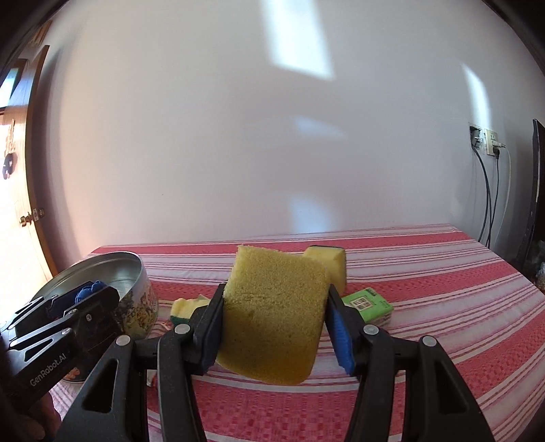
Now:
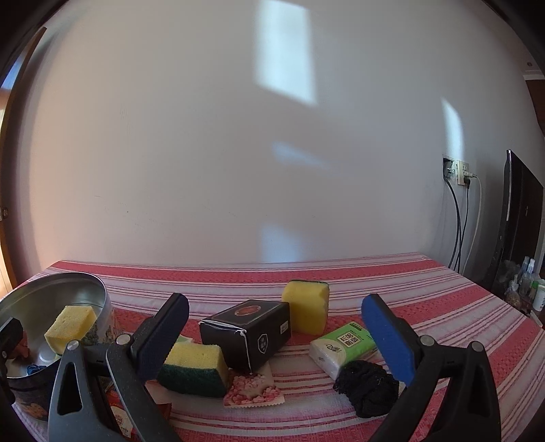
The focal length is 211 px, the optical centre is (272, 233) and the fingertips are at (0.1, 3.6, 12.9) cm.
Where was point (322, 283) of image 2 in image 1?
[339, 248]
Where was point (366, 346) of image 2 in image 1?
[376, 312]
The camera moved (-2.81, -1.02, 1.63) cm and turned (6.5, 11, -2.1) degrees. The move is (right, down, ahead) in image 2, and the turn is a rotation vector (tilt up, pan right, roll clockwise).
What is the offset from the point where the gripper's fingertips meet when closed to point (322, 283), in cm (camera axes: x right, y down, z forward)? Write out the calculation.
In image 1: (339, 248)
Lens distortion: small
Corrected for the turn = (339, 248) rotated by (-6.5, -11, 2.1) degrees = (296, 273)
Shift in x = 296 - 322 = -26 px
Pixels from centre = 296 - 272 = 24 px
Depth = (focal length * move right - pixels from centre * move ahead) / shift = (211 * (-2.81) - 24 * 1.63) / (-26) = (-592.91 - 39.12) / (-26) = -632.03 / (-26) = 24.3 cm
Right of the camera ≈ 6.0 cm
Down from the camera ≈ 6.1 cm
From the fingertips = (right, down, depth) - fingertips = (6.0, 6.1, 24.3) - (0.1, 3.6, 12.9) = (5.9, 2.5, 11.4) cm
Would closing now pinch that exact spot? no
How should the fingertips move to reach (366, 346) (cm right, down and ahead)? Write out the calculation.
In image 1: (376, 312)
Lens distortion: noticeable, but triangulation still works here
Corrected for the turn = (376, 312) rotated by (-6.5, -11, 2.1) degrees = (330, 337)
Shift in x = 330 - 366 = -36 px
Pixels from centre = 330 - 272 = 58 px
Depth = (focal length * move right - pixels from centre * move ahead) / shift = (211 * (-2.81) - 58 * 1.63) / (-36) = (-592.91 - 94.54) / (-36) = -687.45 / (-36) = 19.1 cm
Right of the camera ≈ 10.3 cm
Down from the camera ≈ 12.6 cm
From the fingertips = (right, down, depth) - fingertips = (10.3, 12.6, 19.1) - (0.1, 3.6, 12.9) = (10.2, 9.0, 6.2) cm
Would closing now pinch that exact spot? no
